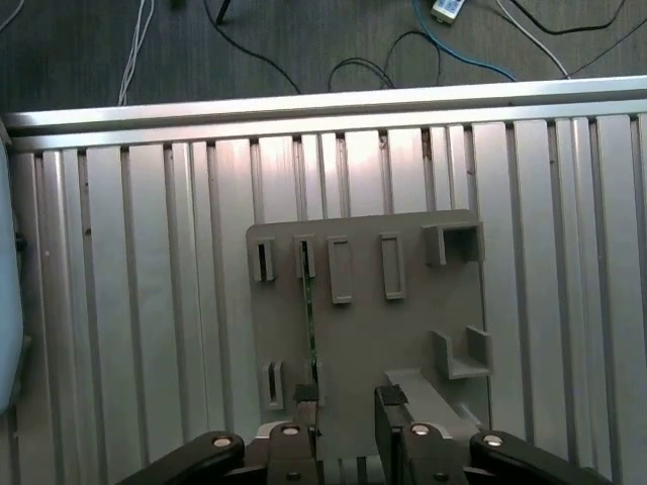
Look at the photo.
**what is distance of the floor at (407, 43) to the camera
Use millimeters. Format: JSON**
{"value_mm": 1209}

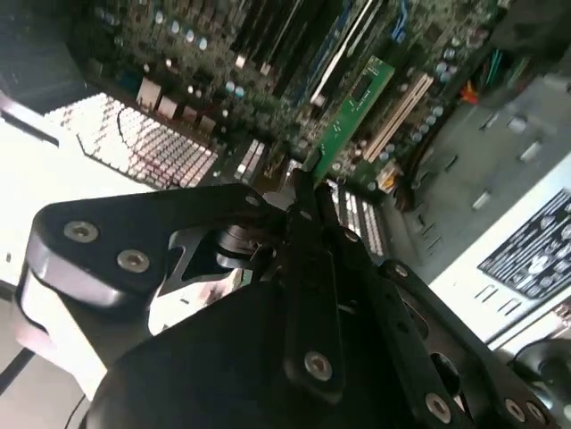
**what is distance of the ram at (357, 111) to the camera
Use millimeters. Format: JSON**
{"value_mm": 156}

